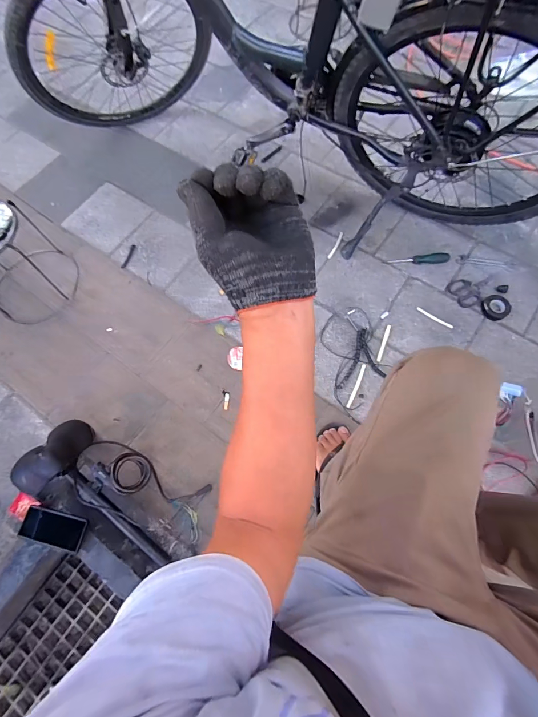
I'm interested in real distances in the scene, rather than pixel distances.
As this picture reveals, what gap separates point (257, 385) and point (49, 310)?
104.7 centimetres

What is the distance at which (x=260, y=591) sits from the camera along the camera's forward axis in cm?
27.4

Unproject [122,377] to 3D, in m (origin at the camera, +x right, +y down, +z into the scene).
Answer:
(-0.433, 0.057, 1.020)

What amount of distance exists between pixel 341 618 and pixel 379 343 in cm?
77.6

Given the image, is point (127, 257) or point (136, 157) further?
point (136, 157)

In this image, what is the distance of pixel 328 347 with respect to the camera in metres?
1.02

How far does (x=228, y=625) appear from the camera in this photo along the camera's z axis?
0.765 ft

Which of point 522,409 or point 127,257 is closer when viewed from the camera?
point 522,409

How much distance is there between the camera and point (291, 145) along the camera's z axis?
128.6 centimetres

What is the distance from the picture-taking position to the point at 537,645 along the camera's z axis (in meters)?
0.38

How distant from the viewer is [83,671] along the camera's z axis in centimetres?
20.4

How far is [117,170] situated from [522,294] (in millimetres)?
1427

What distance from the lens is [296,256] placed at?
0.990 feet

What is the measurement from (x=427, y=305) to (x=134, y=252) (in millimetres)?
965

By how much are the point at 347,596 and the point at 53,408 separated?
36.90 inches

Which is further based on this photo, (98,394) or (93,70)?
(93,70)

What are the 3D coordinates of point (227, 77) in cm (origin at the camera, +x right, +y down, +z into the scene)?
(-17.1, -116.0, 142.6)

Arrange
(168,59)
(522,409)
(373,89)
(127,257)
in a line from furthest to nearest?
(168,59) → (127,257) → (373,89) → (522,409)

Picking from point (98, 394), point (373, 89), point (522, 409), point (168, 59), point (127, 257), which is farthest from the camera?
point (168, 59)

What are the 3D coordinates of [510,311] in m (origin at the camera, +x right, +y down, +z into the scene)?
(0.703, -0.135, 1.004)

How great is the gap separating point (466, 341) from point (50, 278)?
1.30 metres

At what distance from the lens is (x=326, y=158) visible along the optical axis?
1278 mm

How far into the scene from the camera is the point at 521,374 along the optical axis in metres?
0.91
